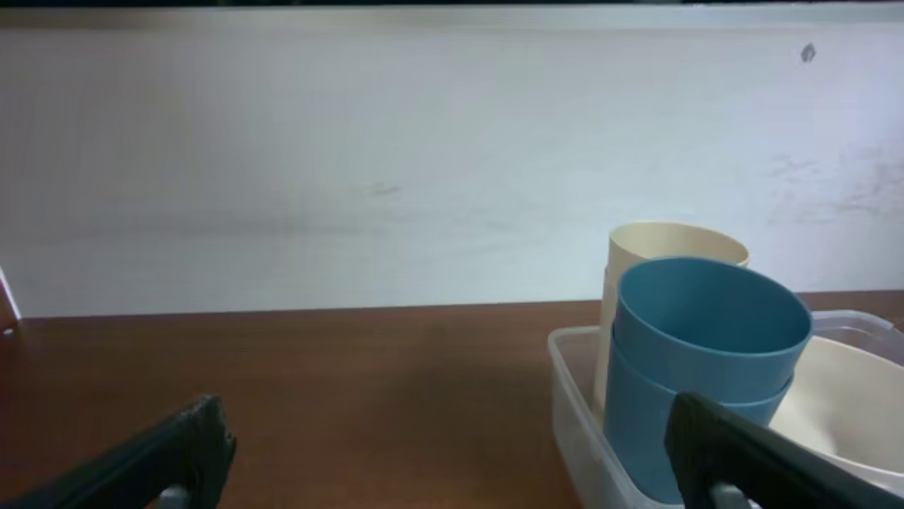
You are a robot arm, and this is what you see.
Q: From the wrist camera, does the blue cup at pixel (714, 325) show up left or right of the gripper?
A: right
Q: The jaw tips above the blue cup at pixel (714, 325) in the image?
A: no
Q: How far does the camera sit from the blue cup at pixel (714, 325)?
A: 275 millimetres
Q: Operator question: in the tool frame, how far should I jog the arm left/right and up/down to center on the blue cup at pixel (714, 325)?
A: right by 158 millimetres; down by 87 millimetres
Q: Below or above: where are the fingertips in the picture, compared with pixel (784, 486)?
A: above
